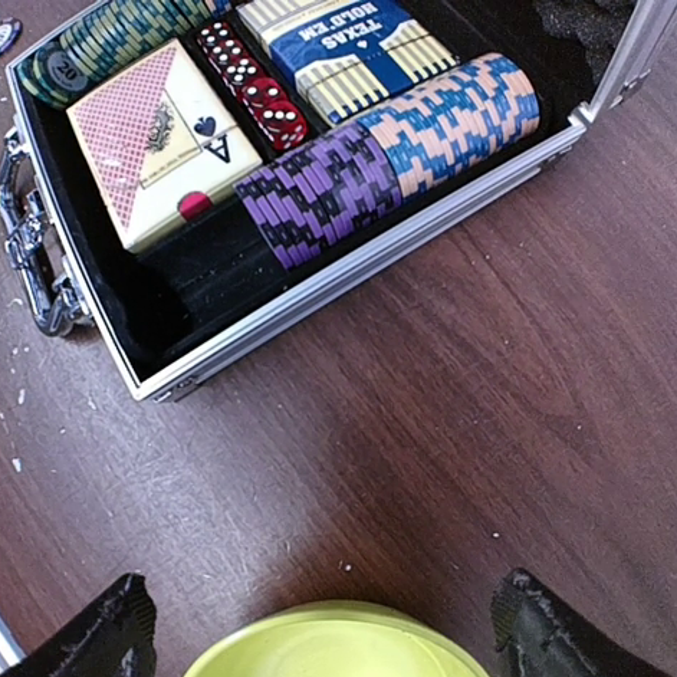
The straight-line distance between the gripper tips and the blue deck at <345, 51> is 20 cm.
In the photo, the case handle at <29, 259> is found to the left of the gripper.
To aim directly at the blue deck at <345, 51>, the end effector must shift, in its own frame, up.
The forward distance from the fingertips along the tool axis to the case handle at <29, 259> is 14 cm.
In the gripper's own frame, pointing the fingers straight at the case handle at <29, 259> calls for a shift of 14 cm left and 4 cm up.
